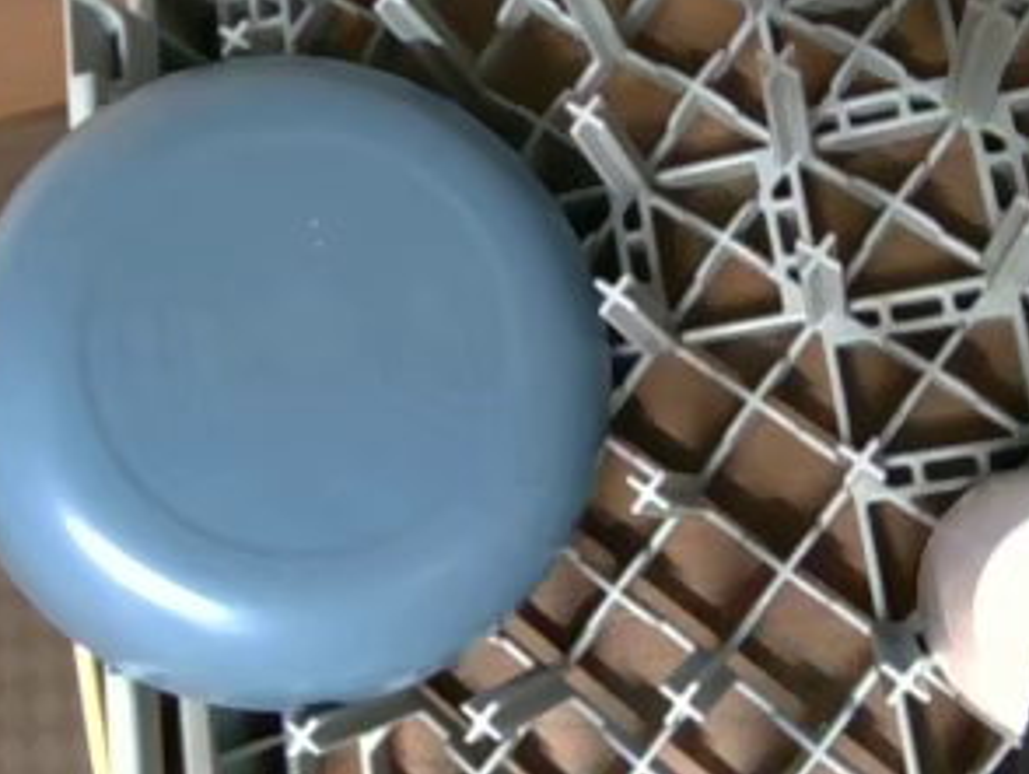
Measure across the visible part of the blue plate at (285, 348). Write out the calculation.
Physical span ~ 18.0 cm
Edges: (280, 61), (280, 705)
Apparent span = 705 - 61 = 644 px
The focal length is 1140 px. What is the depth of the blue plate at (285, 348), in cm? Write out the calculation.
Depth = focal length * physical span / apparent span = 1140 * 18.0 / 644 = 31.9 cm
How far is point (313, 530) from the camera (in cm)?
29.6
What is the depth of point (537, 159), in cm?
40.1
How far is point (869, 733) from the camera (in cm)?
34.5
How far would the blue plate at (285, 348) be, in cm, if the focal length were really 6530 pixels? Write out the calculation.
Depth = focal length * physical span / apparent span = 6530 * 18.0 / 644 = 182.5 cm
